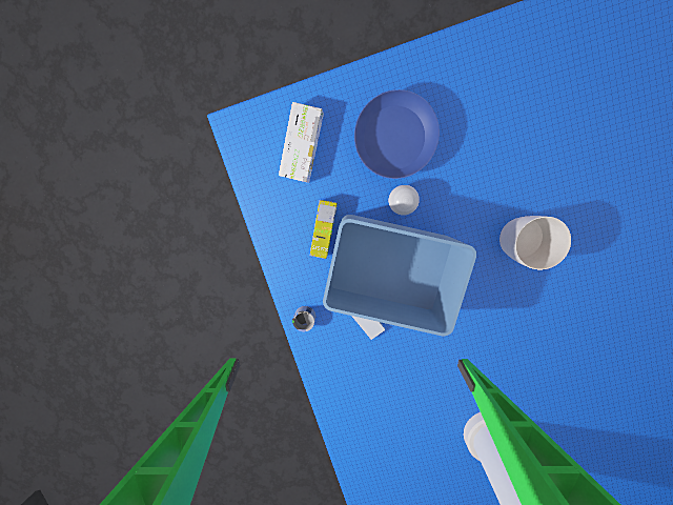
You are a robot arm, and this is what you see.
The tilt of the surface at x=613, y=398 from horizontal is 0°.
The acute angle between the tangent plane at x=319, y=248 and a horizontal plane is 0°.
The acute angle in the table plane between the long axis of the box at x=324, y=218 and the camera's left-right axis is 79°.
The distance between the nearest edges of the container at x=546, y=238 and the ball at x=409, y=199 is 13.3 centimeters.
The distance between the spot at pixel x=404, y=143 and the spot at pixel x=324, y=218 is 15.7 centimeters.
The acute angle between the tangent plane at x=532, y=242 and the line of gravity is 90°.
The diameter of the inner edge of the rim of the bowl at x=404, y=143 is 11.3 centimeters.
